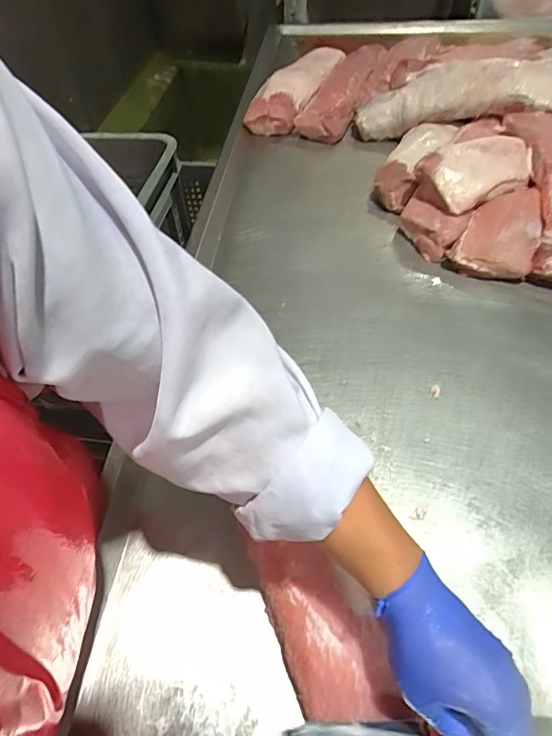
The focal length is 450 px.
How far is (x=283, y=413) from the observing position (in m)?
0.317

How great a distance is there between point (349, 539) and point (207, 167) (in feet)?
3.602

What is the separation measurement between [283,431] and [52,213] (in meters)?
0.195

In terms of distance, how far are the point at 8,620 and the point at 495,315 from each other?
2.422ft

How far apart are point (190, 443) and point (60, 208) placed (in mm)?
165

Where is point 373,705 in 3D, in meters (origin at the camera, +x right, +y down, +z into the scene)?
(0.083, 0.286, 0.377)

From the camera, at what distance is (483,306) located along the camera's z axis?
747 mm

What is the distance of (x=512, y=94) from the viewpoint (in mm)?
978

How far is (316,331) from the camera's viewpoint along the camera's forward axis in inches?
28.52

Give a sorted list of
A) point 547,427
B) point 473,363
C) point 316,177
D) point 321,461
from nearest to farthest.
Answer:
1. point 321,461
2. point 547,427
3. point 473,363
4. point 316,177

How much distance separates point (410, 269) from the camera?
2.684 feet

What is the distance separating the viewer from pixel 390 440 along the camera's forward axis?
589 millimetres

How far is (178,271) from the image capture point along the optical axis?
0.276 m

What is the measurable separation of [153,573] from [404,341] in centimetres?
47.8

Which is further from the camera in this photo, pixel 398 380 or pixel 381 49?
pixel 381 49

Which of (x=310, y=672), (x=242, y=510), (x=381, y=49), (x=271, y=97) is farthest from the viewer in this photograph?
(x=381, y=49)

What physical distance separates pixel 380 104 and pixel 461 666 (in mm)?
1130

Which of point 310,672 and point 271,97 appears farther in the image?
point 271,97

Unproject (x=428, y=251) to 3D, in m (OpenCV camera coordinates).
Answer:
(0.281, -0.215, 0.821)

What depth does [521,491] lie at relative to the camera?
1.770ft

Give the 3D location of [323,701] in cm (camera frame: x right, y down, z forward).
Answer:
(4.1, 29.0, 38.8)

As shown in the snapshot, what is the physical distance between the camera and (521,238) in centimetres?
75.6

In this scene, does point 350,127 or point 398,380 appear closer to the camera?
point 398,380
